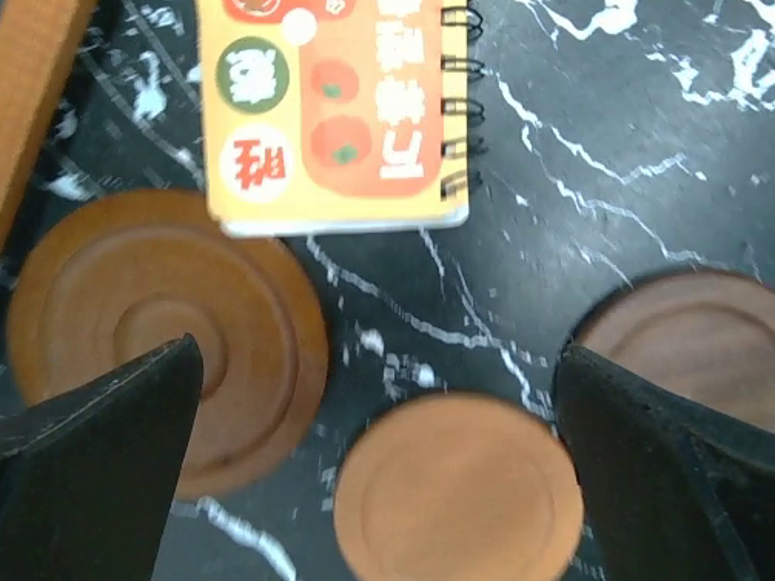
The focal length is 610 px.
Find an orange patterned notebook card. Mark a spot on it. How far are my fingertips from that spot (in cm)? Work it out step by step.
Where the fingertips would meet: pixel (375, 356), depth ≈ 14.9 cm
Orange patterned notebook card: pixel (335, 14), depth ≈ 17.8 cm
Forward = object depth − fingertip depth = 17.8 − 14.9 = 2.9 cm
Right of the fingertips ≈ -1.2 cm
Down from the fingertips ≈ -9.7 cm
Distance = √(forward² + right² + down²) = √(2.9² + (-1.2)² + (-9.7)²) = 10.2 cm
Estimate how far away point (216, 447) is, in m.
0.212
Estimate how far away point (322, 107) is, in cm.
18.2
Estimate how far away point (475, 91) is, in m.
0.193
